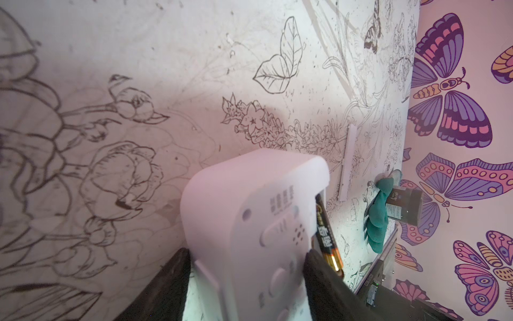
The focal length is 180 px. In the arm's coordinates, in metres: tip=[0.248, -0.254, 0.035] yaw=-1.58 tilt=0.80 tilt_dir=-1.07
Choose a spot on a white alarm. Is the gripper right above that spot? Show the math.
White alarm: at (248, 202)
Going straight down, the gripper lands at: (247, 259)
Error right in the picture ≈ -0.017 m
Error up in the picture ≈ 0.039 m
Picture right, in the arm's axes = (cos(yaw), sin(yaw)) = (cos(-1.58), sin(-1.58)) = (-0.009, -1.000)
Picture up, in the arm's axes = (-sin(yaw), cos(yaw)) = (1.000, -0.009)
Move = error right × picture right + error up × picture up = -0.017 × (-0.009, -1.000) + 0.039 × (1.000, -0.009) = (0.039, 0.017) m
New position = tip + move = (0.248, -0.254) + (0.039, 0.017) = (0.287, -0.237) m
Length of the move = √(0.039² + 0.017²) = 0.043 m
Lined up (within 0.02 m)? 0.043 ≥ 0.02, so no
